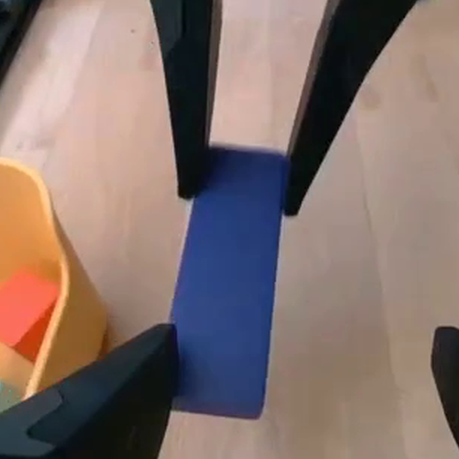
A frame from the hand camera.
The true width of the long blue block at (222,309) is 0.9 inches.
